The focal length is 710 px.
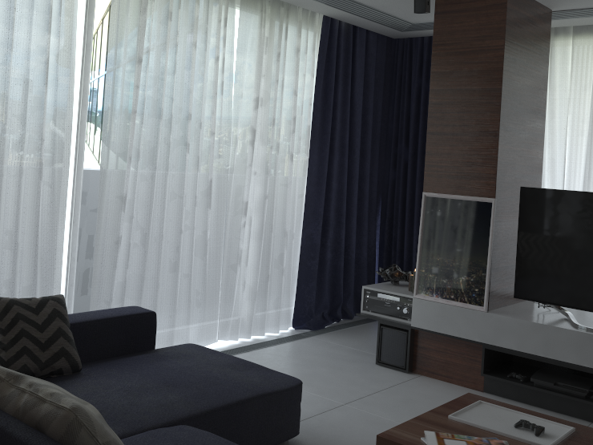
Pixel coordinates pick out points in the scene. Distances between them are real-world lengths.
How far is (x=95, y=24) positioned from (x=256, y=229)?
193cm

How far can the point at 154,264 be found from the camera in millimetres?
4577

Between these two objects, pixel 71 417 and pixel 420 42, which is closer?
pixel 71 417

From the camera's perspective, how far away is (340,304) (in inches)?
245

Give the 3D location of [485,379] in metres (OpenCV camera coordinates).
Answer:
(1.16, 0.96, 4.61)

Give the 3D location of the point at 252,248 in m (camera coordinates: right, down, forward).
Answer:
(-0.33, 0.19, 5.35)

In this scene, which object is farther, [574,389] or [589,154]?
[589,154]

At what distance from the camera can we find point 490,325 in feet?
14.8

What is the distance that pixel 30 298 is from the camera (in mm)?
3219

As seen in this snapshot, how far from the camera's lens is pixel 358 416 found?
13.1 feet

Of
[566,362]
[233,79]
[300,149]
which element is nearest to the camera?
[566,362]

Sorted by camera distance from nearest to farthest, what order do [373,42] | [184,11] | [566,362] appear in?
[566,362] → [184,11] → [373,42]

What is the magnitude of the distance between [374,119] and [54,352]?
4.06 metres

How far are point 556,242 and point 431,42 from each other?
2.58m

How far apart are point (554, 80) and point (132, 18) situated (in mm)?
3453

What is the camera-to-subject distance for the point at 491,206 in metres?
4.52

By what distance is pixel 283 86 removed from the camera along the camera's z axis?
212 inches

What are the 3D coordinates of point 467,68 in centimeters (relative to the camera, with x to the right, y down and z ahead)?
(111, -100, 459)

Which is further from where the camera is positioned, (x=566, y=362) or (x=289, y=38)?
(x=289, y=38)

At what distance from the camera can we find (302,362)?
4.92 m

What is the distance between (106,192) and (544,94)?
10.1ft

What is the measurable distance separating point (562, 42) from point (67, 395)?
5.04 metres

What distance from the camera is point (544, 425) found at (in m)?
3.06
